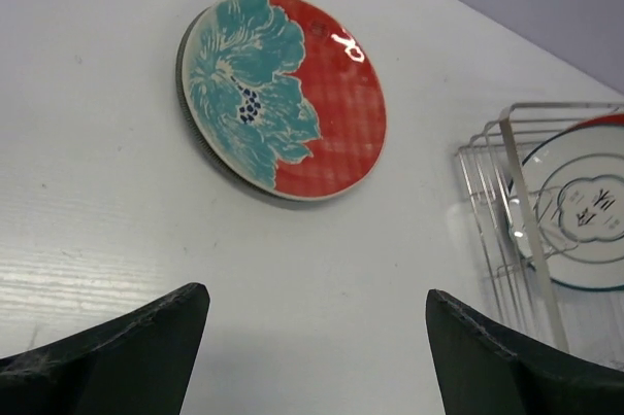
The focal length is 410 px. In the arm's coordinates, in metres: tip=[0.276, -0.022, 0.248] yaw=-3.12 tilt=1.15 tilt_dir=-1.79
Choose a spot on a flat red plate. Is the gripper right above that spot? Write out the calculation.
Flat red plate: at (284, 98)
Going straight down, the gripper lands at: (194, 318)
Offset right in the image ≈ 0.064 m
Offset up in the image ≈ 0.216 m
Image right, in the arm's axes = (cos(yaw), sin(yaw)) = (cos(-3.12), sin(-3.12)) = (-1.000, -0.022)
Image up, in the arm's axes = (-sin(yaw), cos(yaw)) = (0.022, -1.000)
Move = offset right · image right + offset up · image up = 0.064 · (-1.000, -0.022) + 0.216 · (0.022, -1.000) = (-0.059, -0.217) m
Target = tip + move = (0.276, -0.022) + (-0.059, -0.217) = (0.217, -0.239) m
Length of the move = √((-0.059)² + (-0.217)²) = 0.225 m
Lined up (within 0.02 m)? 0.225 ≥ 0.02, so no
